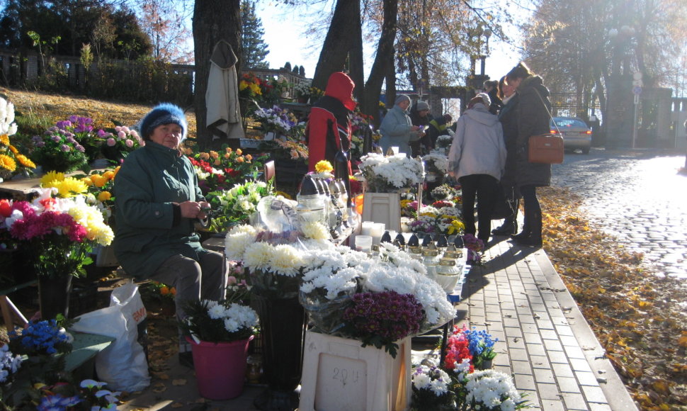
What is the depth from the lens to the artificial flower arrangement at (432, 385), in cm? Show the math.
Edges: (432, 366), (432, 410)
Actual span across the view ≈ 23.9 cm
Span in the image = 410 − 366 = 44 px
Focal length ≈ 630 px
Depth = focal length × actual span ÷ span in the image = 630 × 23.9 ÷ 44 = 342.2 cm
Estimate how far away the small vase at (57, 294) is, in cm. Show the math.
Edges: (53, 275), (53, 318)
Actual span across the view ≈ 26.4 cm
Span in the image = 318 − 275 = 43 px
Depth = focal length × actual span ÷ span in the image = 630 × 26.4 ÷ 43 = 386.8 cm
